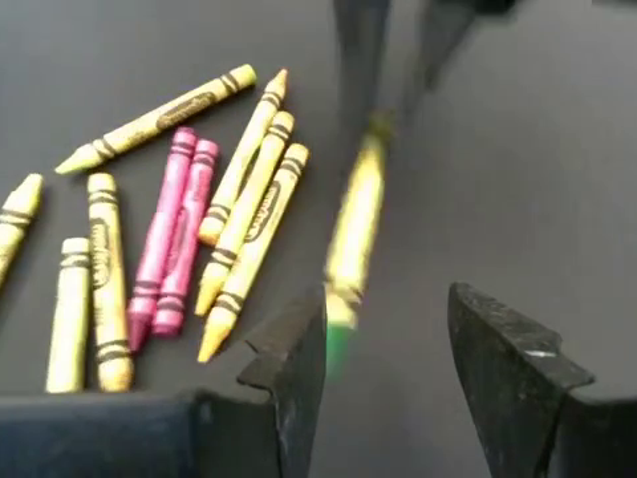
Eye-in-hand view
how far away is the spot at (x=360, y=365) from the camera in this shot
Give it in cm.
It's roughly 15.0 centimeters from the lens.
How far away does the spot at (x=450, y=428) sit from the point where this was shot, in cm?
Somewhere near 14.1 centimeters.
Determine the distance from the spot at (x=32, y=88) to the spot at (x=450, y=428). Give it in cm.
It comes to 23.1 centimeters.
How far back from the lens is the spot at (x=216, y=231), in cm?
Depth: 16.5 centimeters.
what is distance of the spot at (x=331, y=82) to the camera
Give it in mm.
Roughly 207 millimeters.
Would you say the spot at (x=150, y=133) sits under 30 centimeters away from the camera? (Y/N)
Y
